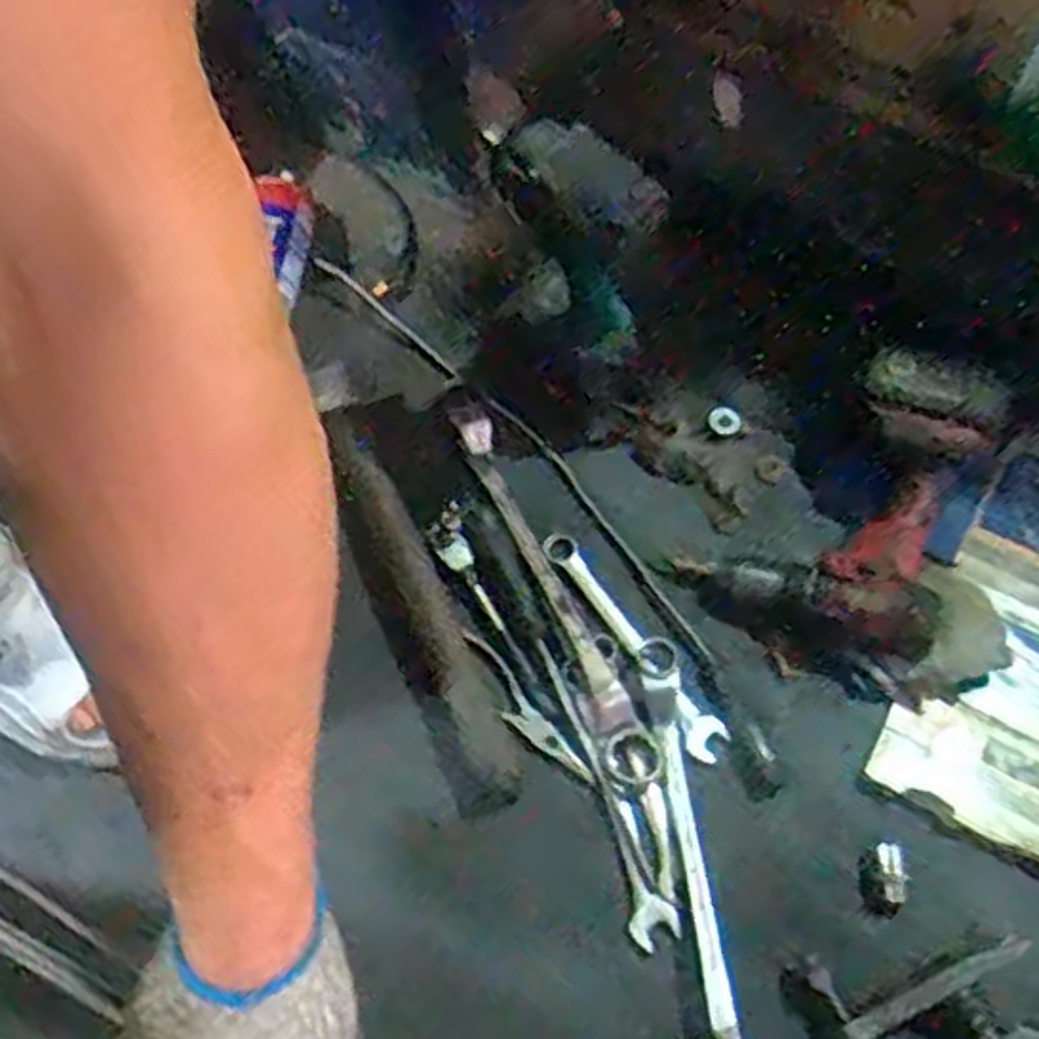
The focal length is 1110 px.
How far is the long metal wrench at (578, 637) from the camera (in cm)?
87.6
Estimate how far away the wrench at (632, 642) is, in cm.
86.6
